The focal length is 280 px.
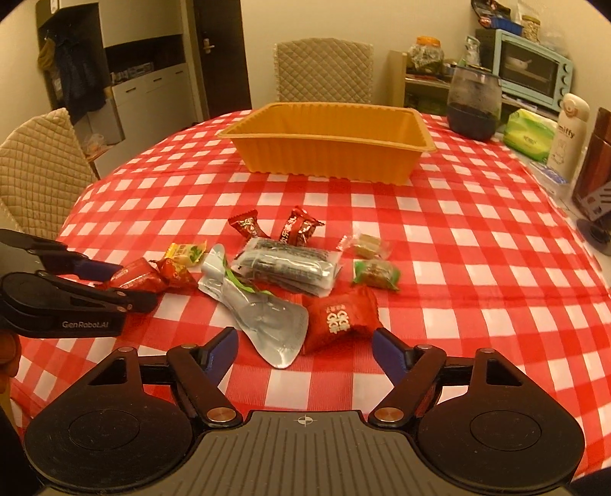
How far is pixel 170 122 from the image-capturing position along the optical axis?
2414 mm

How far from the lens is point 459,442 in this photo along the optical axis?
0.044 m

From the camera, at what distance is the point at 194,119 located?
2.832 metres

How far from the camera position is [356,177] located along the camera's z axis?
0.352m

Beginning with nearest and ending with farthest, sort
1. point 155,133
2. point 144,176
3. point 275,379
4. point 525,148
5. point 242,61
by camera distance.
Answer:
point 275,379 → point 144,176 → point 525,148 → point 155,133 → point 242,61

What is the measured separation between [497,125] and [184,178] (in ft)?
2.095

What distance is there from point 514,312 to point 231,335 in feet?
0.758

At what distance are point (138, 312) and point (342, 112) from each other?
443 millimetres

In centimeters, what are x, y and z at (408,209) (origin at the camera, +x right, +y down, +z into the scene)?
(12.1, -6.3, 31.3)

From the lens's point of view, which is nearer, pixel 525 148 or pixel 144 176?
pixel 144 176

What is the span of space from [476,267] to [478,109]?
435mm

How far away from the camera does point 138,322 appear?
215mm

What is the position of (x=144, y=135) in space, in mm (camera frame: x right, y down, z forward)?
(-1450, -1160, 2096)

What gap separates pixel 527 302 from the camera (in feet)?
0.670

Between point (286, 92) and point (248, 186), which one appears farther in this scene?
point (286, 92)

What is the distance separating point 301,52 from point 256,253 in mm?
1183

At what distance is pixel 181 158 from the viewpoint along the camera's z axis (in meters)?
0.466

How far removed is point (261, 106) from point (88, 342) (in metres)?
1.535

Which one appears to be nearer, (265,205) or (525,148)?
(265,205)

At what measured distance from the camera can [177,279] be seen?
22.9cm

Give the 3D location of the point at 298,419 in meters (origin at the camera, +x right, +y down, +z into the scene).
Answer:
(-0.001, 0.034, 0.056)

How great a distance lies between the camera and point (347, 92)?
1.090m

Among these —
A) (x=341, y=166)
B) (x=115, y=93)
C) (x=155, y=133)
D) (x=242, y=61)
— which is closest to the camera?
(x=341, y=166)
